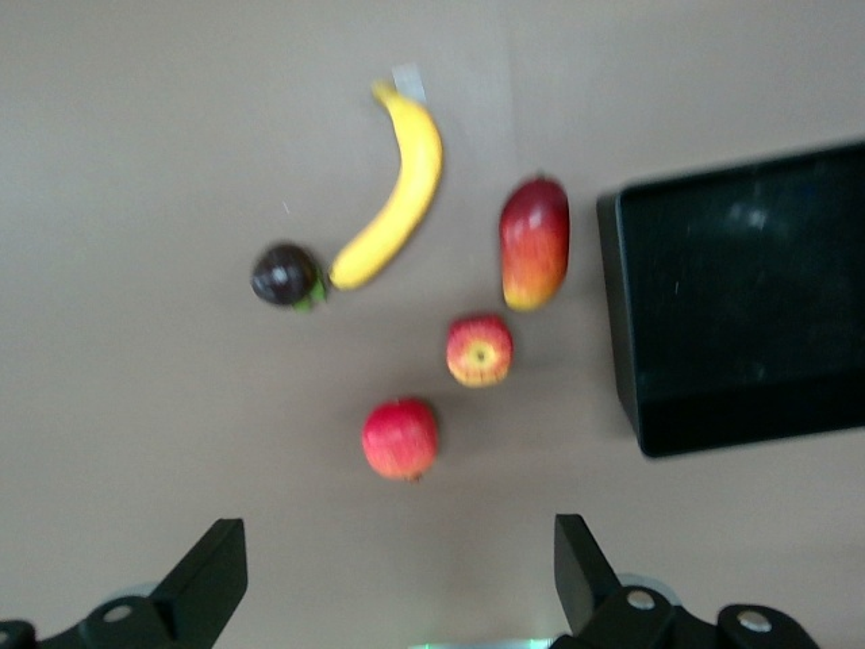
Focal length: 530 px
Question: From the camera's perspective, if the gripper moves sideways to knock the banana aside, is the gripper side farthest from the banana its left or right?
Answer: right

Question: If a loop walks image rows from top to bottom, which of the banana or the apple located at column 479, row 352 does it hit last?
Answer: the apple

